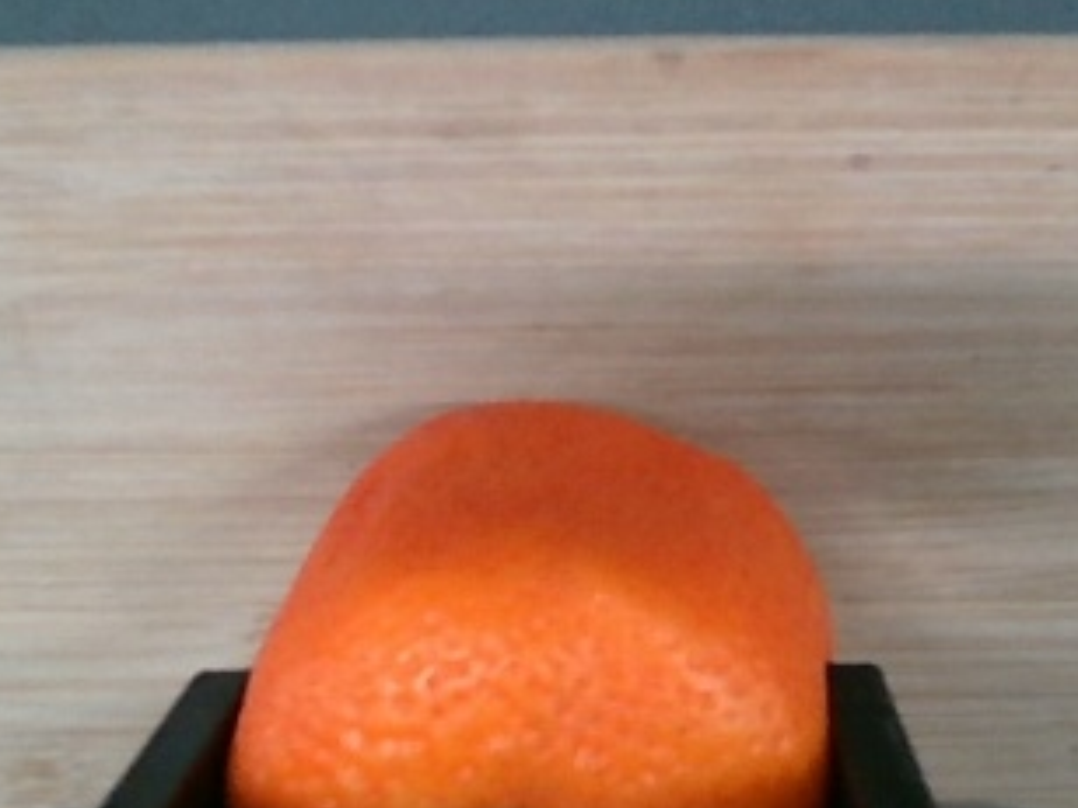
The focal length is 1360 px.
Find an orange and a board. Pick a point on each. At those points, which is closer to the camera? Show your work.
Orange: at (526, 729), depth ≈ 12.4 cm
Board: at (1076, 327), depth ≈ 17.2 cm
Depths: 12.4 < 17.2
Answer: orange
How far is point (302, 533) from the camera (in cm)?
17.9
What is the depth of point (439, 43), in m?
0.17
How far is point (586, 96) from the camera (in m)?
0.17
